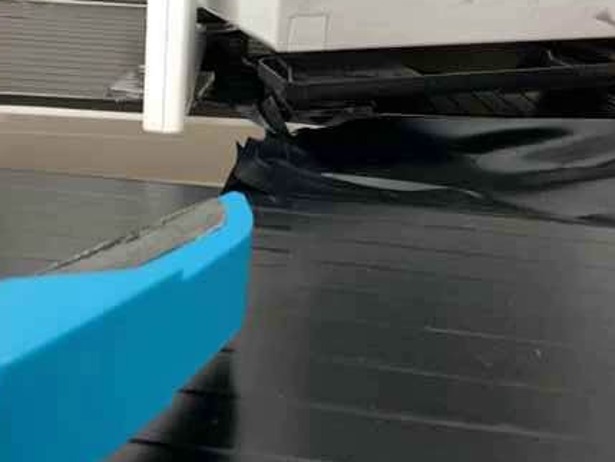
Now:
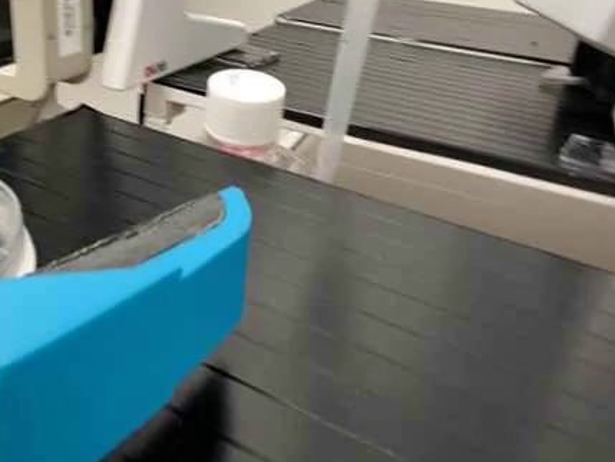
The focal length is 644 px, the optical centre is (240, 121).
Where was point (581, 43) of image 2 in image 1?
out of view
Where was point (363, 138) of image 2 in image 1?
out of view
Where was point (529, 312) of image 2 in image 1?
[0, 229]
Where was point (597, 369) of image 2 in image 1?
[36, 263]
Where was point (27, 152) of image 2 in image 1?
out of view
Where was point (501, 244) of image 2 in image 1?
[9, 175]
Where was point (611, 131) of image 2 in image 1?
hidden
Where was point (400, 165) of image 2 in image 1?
out of view
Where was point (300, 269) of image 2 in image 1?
out of view
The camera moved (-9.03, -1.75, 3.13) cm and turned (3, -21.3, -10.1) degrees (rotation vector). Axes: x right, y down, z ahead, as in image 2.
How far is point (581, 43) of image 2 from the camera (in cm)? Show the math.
In image 1: out of view, so can't triangulate
Depth ≈ 48.4 cm
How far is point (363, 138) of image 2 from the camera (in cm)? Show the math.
In image 1: out of view, so can't triangulate
Depth ≈ 34.6 cm
